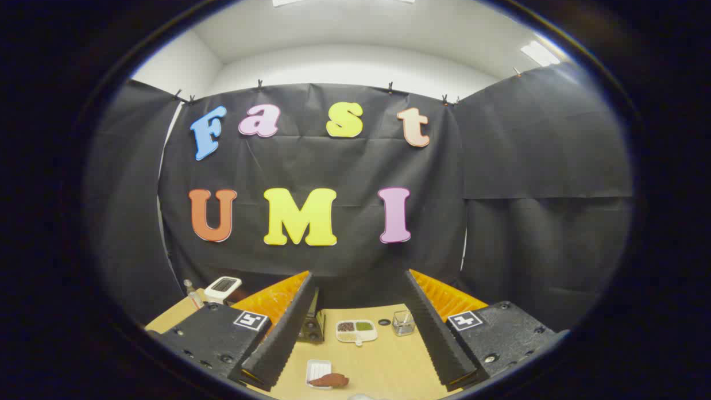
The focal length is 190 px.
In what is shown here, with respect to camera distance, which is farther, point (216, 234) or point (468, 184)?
point (468, 184)

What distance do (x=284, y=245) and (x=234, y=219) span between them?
0.226m

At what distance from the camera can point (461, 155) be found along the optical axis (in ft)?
2.421

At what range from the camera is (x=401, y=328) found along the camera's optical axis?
40.8 cm

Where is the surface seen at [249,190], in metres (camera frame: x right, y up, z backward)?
(-0.383, 0.040, -0.589)

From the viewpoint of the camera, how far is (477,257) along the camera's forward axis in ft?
2.128

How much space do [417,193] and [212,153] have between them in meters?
0.846

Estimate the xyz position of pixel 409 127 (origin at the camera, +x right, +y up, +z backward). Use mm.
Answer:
(220, 346, -689)

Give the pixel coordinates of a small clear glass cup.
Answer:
(402, 323)

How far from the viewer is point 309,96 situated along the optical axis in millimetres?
631

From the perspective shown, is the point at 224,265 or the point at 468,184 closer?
the point at 224,265

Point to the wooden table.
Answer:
(384,365)

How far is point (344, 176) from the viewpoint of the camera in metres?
0.647

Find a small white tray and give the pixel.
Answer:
[317, 369]

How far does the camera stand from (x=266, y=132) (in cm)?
59.4

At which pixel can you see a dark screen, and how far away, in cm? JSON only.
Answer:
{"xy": [223, 287], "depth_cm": 38.8}

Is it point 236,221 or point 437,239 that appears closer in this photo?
point 236,221

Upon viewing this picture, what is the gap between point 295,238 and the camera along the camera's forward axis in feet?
1.971

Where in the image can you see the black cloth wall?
(534, 222)

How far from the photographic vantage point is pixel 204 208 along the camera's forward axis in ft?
1.756

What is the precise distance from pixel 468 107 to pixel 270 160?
2.940 feet

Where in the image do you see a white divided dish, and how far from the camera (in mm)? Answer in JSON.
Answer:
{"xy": [356, 331], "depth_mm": 430}

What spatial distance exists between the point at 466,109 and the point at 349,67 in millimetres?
608
